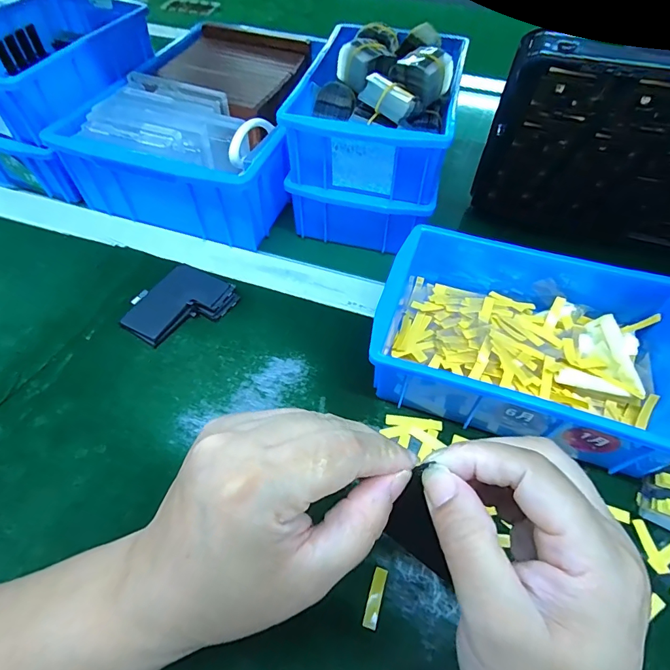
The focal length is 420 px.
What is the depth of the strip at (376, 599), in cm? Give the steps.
Endpoints: (381, 567), (368, 629)
Real size: about 3.6 cm
Size in pixels = sqrt((381 - 368)^2 + (629 - 567)^2) = 63 px
Depth = focal length * real size / size in pixels = 420 * 3.6 / 63 = 24.0 cm
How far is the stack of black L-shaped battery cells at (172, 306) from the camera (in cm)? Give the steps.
Endpoints: (143, 341), (216, 276)
Real size: about 8.1 cm
Size in pixels = sqrt((216 - 143)^2 + (341 - 276)^2) = 98 px
Depth = focal length * real size / size in pixels = 420 * 8.1 / 98 = 34.7 cm
